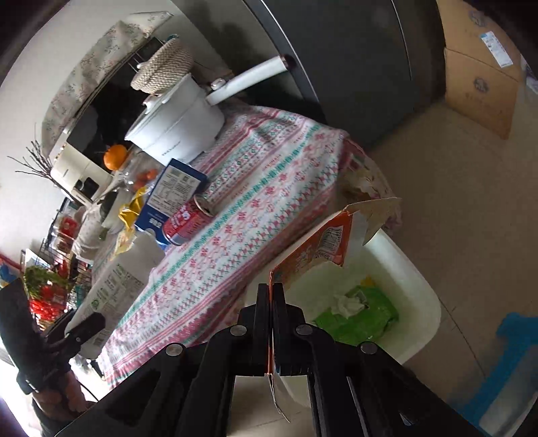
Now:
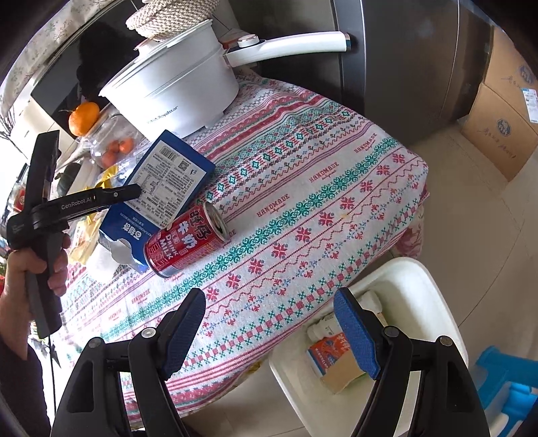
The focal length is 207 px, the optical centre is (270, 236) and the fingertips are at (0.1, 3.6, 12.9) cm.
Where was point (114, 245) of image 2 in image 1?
[145, 234]
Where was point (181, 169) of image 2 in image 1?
[184, 181]
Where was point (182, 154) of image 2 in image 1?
[184, 172]
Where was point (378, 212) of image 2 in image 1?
[300, 176]
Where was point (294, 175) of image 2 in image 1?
[254, 170]
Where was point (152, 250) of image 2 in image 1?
[166, 227]
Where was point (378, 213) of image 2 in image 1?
[300, 176]
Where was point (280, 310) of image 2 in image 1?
[239, 251]
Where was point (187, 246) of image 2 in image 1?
[184, 218]
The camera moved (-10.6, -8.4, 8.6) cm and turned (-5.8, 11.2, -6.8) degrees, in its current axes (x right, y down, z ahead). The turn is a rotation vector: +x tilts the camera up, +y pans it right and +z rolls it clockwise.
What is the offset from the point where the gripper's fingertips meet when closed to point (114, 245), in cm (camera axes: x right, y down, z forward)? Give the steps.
In image 1: (145, 234)
Lens distortion: too large to triangulate
Depth ≈ 21.6 cm
Right of the camera ≈ -20.5 cm
Down from the camera ≈ 1.2 cm
From the fingertips = (right, down, depth) - fingertips = (-20.5, 1.2, 21.6) - (0.1, 3.6, 12.9) = (-20.6, -2.4, 8.7) cm
Between the fingers? no
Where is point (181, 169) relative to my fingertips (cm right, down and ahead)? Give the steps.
In image 1: (184, 181)
Lens distortion: too large to triangulate
Depth ≈ 23.7 cm
Right of the camera ≈ -11.3 cm
Down from the camera ≈ -8.6 cm
From the fingertips = (right, down, depth) - fingertips = (-11.3, -8.6, 23.7) - (0.1, 3.6, 12.9) = (-11.4, -12.2, 10.8) cm
Between the fingers? no
